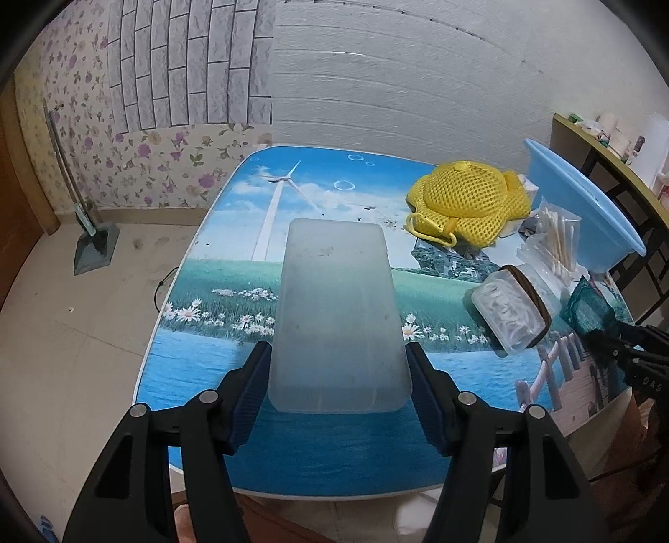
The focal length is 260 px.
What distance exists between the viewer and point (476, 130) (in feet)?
1.99

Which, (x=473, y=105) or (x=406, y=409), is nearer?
(x=406, y=409)

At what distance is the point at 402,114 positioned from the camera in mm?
610

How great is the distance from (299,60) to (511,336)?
75.0 centimetres

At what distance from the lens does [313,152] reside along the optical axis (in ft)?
0.99

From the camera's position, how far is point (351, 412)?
0.10 metres

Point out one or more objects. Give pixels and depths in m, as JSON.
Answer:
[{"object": "frosted plastic box", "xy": [339, 309], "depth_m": 0.122}]

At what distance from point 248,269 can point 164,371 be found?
8.8 cm

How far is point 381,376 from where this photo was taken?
0.10 metres

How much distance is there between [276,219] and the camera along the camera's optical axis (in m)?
0.20

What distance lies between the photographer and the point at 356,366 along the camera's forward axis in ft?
0.35

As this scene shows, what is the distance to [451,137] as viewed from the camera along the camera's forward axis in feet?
2.11

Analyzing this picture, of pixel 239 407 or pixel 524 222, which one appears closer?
pixel 239 407

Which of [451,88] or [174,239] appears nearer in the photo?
[451,88]

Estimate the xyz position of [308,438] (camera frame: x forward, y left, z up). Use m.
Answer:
(0.105, 0.013, -0.076)

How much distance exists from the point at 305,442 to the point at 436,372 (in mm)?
70

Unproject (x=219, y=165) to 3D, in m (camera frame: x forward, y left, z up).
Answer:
(0.761, 0.401, 0.392)

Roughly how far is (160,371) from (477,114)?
0.88 meters
